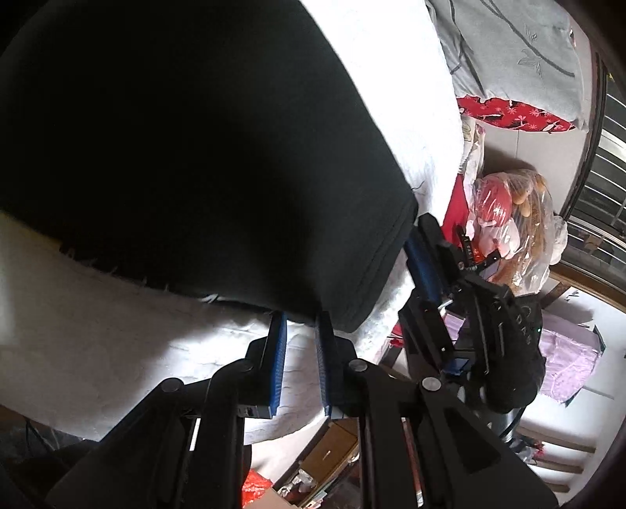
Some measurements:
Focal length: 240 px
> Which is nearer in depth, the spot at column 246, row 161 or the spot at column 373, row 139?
Of the spot at column 246, row 161 and the spot at column 373, row 139, the lower depth value goes to the spot at column 246, row 161.
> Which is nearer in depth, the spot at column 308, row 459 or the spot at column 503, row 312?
Of the spot at column 308, row 459 and the spot at column 503, row 312, the lower depth value goes to the spot at column 503, row 312.
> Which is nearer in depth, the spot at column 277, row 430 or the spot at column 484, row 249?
Of the spot at column 277, row 430 and the spot at column 484, row 249, the lower depth value goes to the spot at column 277, row 430.
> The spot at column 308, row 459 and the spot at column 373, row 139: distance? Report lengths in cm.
The 3D distance between the spot at column 308, row 459 and the spot at column 373, row 139 comes to 239.0 cm.
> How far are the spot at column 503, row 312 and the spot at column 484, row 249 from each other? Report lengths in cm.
In the real scene, the spot at column 503, row 312 and the spot at column 484, row 249 are separated by 74.7 cm, point to point.
